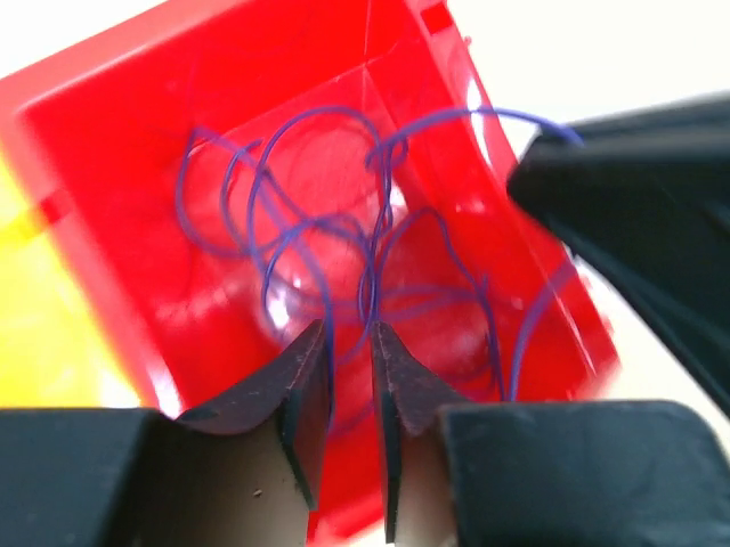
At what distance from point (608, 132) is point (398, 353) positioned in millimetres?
65

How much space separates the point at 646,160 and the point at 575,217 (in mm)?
19

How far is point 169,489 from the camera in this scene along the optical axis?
0.150ft

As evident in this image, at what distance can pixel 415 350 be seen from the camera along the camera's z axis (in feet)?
0.652

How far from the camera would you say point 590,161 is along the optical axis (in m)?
0.083

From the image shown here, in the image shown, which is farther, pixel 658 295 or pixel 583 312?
pixel 583 312

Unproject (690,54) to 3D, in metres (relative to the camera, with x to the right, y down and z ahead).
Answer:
(0.141, -0.099, 0.194)

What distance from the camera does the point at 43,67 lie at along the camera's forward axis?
11.4 cm

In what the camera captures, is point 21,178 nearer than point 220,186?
Yes

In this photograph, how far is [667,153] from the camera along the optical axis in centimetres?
7.3

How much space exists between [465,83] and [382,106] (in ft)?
0.178

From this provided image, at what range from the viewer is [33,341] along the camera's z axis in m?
0.193

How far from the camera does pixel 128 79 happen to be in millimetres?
123

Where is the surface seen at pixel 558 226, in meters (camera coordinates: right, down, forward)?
(0.041, -0.012, 0.096)

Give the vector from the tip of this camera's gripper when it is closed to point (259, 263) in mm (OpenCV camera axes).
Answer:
(-41, -23, 43)

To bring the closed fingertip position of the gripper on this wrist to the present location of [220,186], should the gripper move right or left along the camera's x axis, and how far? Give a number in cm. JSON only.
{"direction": "left", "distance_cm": 5.7}

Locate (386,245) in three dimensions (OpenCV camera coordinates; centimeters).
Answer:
(0.8, -1.5, 19.4)

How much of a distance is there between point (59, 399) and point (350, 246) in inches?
5.70

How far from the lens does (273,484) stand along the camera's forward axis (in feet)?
0.262

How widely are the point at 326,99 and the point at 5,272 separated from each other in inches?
6.12

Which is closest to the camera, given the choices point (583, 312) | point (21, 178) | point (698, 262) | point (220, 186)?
point (698, 262)

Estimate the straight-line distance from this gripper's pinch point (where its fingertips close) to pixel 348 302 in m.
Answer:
0.046

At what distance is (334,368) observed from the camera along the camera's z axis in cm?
19.7

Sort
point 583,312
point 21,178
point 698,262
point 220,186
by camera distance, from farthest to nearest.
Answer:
point 220,186
point 583,312
point 21,178
point 698,262

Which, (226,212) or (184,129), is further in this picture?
(226,212)

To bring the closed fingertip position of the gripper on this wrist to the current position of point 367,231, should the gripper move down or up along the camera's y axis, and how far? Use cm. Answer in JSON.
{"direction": "up", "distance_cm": 3.7}

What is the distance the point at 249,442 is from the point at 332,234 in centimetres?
13.5
